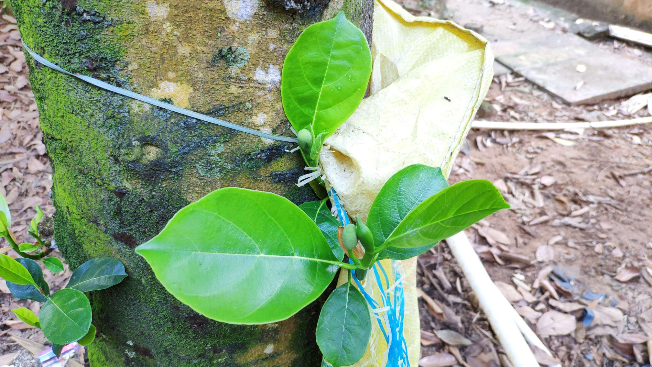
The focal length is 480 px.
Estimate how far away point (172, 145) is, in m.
0.46
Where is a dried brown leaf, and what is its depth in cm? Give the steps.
Position in the image: (555, 324)
Opposite edges: (537, 325), (576, 322)
Apparent size = sqrt((576 - 537)^2 + (325 - 322)^2) = 39 px
Actual size ≈ 8.4 cm
Depth = focal length * actual size / apparent size = 480 * 8.4 / 39 = 103.4 cm
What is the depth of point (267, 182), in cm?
50.6
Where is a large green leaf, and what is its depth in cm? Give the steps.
Position in the image: (241, 256)
Opposite edges: (137, 248), (337, 266)
Apparent size = sqrt((337 - 137)^2 + (266 - 248)^2) = 201 px
Actual size ≈ 15.7 cm
Depth = focal length * actual size / apparent size = 480 * 15.7 / 201 = 37.5 cm
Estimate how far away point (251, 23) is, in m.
0.45
